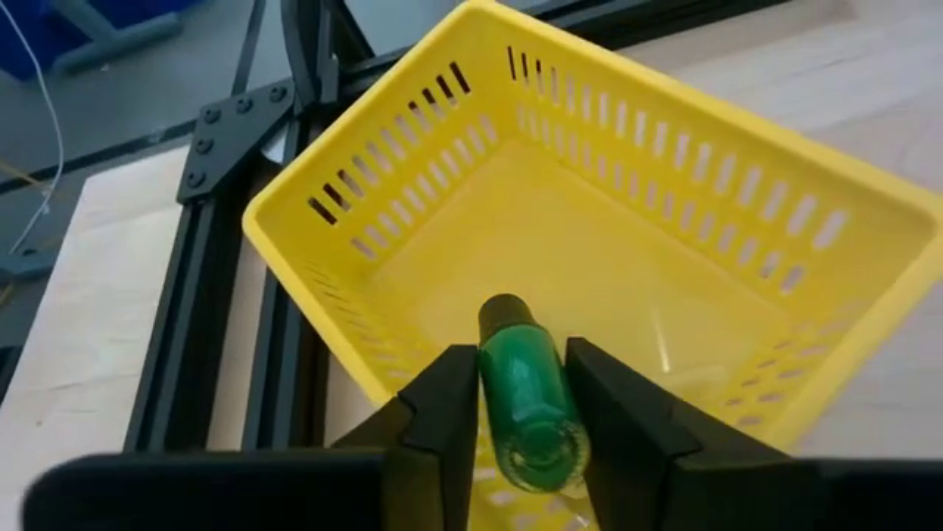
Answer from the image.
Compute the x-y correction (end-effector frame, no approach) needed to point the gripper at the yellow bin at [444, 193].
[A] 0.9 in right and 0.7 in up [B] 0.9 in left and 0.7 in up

B

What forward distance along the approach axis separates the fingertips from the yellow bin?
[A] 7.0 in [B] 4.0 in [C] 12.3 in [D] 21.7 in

B

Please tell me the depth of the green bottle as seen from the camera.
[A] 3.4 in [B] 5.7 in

A

